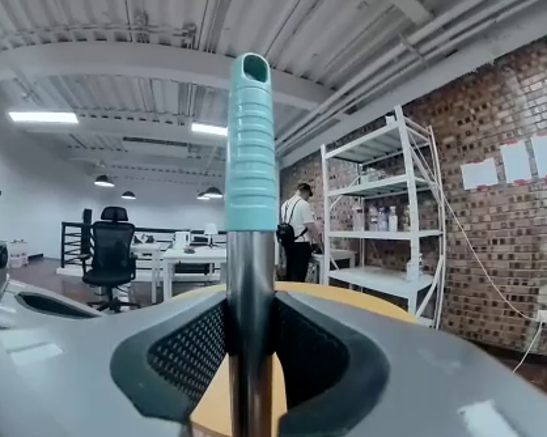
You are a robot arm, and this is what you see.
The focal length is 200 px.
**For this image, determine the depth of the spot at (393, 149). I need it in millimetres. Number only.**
1921

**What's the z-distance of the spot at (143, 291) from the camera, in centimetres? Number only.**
270.5

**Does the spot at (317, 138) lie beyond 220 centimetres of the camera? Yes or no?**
yes

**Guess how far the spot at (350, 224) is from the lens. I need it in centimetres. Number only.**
267.0

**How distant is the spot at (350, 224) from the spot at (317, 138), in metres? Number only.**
1.626

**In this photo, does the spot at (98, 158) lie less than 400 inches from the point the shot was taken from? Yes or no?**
yes

